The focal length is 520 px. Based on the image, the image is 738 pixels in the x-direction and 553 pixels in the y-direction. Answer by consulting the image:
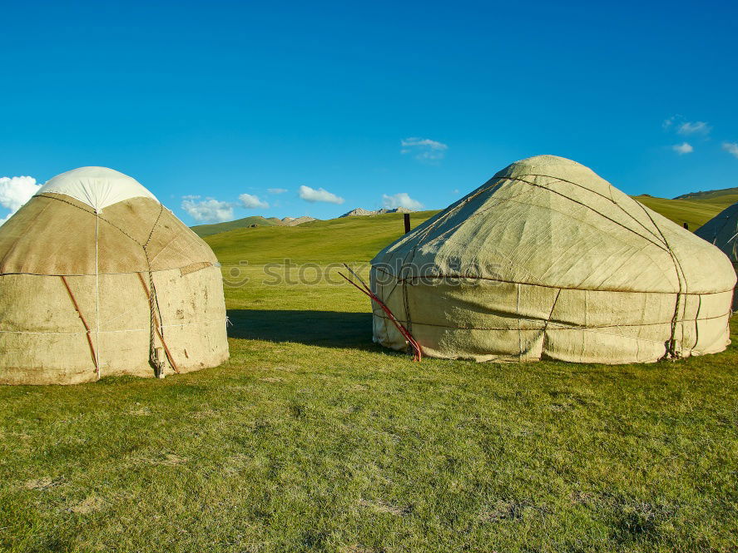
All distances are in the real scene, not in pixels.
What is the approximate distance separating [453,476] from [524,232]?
4357 mm

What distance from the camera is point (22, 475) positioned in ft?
11.5

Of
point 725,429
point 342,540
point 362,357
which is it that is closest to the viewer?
point 342,540

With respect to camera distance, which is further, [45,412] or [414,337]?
[414,337]

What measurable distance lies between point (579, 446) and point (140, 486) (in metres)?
3.19

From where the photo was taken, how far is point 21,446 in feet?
13.1

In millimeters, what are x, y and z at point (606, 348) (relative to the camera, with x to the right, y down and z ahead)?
(3054, 923, 6688)

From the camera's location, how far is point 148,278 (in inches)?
238

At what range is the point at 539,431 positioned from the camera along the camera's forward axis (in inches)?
170

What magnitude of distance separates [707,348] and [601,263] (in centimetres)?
226

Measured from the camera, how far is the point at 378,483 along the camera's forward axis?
3.39 m

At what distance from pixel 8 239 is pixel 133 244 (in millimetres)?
1435

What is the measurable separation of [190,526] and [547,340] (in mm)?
5111

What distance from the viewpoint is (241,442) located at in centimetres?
407

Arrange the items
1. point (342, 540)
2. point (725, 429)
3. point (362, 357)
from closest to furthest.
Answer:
point (342, 540) < point (725, 429) < point (362, 357)

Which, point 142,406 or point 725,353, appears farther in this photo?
point 725,353

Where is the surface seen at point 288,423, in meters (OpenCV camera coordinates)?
(-0.71, 1.29, 4.51)

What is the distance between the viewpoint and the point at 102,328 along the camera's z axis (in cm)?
582

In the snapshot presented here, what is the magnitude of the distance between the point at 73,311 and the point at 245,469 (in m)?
3.34

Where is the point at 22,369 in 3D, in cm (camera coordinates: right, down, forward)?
(-380, 102, 559)

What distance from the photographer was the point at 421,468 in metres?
3.61

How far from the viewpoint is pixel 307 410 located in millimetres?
4848

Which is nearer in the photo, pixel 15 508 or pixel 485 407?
pixel 15 508
